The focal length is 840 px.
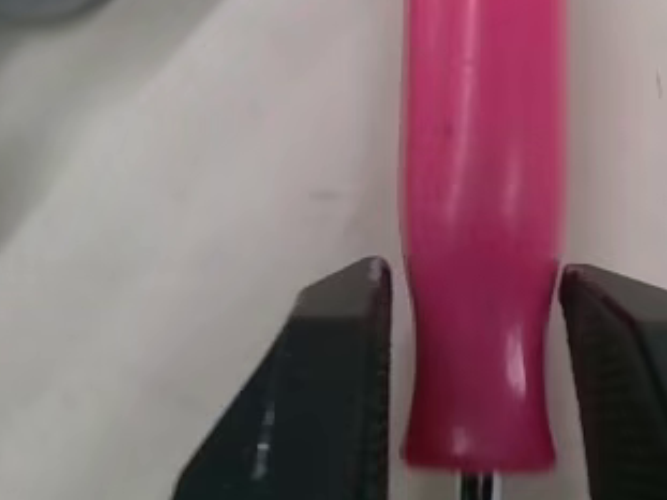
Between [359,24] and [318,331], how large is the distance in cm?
5.9

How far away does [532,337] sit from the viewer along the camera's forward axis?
9.8cm

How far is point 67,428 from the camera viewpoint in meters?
0.11

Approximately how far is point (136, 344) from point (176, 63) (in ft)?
0.13

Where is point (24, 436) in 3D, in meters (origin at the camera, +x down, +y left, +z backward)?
(0.024, 0.039, -0.112)

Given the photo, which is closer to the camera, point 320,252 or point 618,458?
point 618,458

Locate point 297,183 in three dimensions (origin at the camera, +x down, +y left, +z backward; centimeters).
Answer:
(-0.9, 0.5, -11.6)

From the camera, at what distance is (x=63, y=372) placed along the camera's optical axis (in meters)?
0.11

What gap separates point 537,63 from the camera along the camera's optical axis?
0.10 m

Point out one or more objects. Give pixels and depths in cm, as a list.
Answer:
- screwdriver (481, 134): 10.0 cm

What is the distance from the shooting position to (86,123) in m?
0.12

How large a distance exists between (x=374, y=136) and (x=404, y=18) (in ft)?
0.06

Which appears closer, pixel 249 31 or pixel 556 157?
pixel 556 157

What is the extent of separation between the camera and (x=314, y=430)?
0.223 feet

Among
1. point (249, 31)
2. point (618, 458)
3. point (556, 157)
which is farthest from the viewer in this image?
point (249, 31)

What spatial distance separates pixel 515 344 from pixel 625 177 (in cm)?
3.1

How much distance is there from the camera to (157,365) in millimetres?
113

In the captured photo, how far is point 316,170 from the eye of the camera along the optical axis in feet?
0.38
